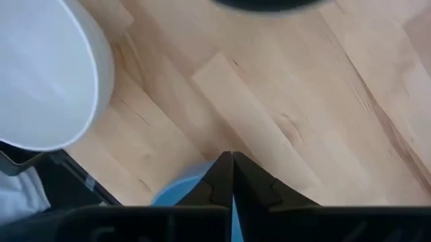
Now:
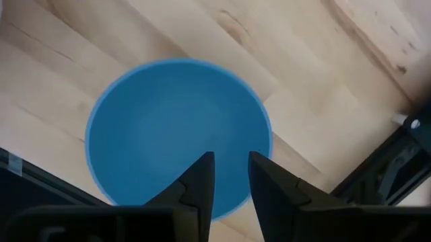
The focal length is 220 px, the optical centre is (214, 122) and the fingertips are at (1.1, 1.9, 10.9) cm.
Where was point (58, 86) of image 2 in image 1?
[133, 139]
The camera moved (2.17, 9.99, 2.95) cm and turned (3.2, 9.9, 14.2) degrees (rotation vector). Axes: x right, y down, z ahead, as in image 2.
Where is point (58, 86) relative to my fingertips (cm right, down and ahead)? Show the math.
Match in image 1: (133, 139)
Lens distortion: small
With the camera's turn undone = (133, 139) rotated by (-3.2, -9.9, -14.2) degrees = (95, 179)
Shift in y = 179 - 86 = 93 px
Pixels from centre = 179 - 122 = 57 px
Depth = (focal length × move down - pixels from centre × move ahead) / shift = (220 × 9.99 - 57 × 2.95) / 93 = (2197.8 - 168.15) / 93 = 2029.65 / 93 = 21.8 cm
Right of the camera ≈ -15.7 cm
Down from the camera ≈ -3.6 cm
Offset = (right, down, depth) - fingertips = (-15.7, -3.6, 21.8) - (1.1, 1.9, 10.9) = (-16.8, -5.5, 10.9) cm
Between the fingers? no
